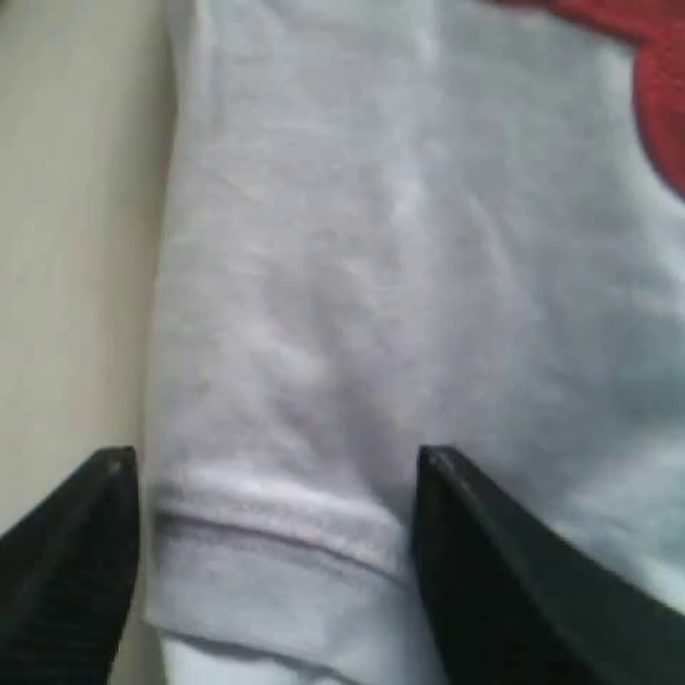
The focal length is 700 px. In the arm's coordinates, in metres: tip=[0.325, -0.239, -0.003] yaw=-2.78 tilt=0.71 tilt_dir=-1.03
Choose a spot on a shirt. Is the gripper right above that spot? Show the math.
Shirt: at (290, 520)
Going straight down, the gripper lands at: (281, 498)
Error right in the picture ≈ 0.002 m
Error up in the picture ≈ -0.004 m
Picture right, in the arm's axes = (cos(yaw), sin(yaw)) = (cos(-2.78), sin(-2.78)) = (-0.935, -0.354)
Picture up, in the arm's axes = (-sin(yaw), cos(yaw)) = (0.354, -0.935)
Move = error right × picture right + error up × picture up = 0.002 × (-0.935, -0.354) + (-0.004) × (0.354, -0.935) = (-0.003, 0.003) m
New position = tip + move = (0.325, -0.239) + (-0.003, 0.003) = (0.322, -0.236) m
Length of the move = √((-0.003)² + 0.003²) = 0.004 m
Lined up (within 0.02 m)? 0.004 < 0.02, so yes
